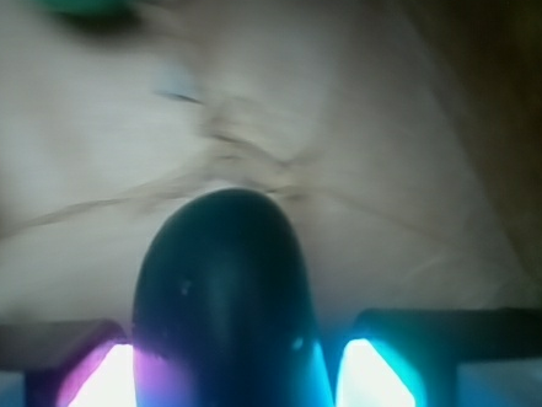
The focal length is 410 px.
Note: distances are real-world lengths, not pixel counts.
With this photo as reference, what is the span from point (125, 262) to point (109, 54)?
2.20 inches

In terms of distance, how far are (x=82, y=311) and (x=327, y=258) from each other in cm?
6.5

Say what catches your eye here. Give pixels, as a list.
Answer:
- pickle (227, 344)

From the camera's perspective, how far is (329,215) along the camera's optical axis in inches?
4.31

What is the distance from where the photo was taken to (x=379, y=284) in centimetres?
10.8

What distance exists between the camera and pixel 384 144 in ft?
0.37

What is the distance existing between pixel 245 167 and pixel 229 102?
0.02 m

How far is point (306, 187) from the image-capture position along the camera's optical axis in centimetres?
11.0

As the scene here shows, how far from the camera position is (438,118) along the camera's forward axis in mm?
114

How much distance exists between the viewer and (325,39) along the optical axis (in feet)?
0.37

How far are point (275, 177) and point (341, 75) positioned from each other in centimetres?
3.3

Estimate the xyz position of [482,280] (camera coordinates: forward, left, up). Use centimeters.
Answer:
(11.1, -5.6, -2.0)

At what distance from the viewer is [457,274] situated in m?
0.11

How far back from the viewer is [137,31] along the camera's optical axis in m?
0.11

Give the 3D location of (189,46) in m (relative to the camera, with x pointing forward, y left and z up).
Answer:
(0.108, 0.022, 0.043)
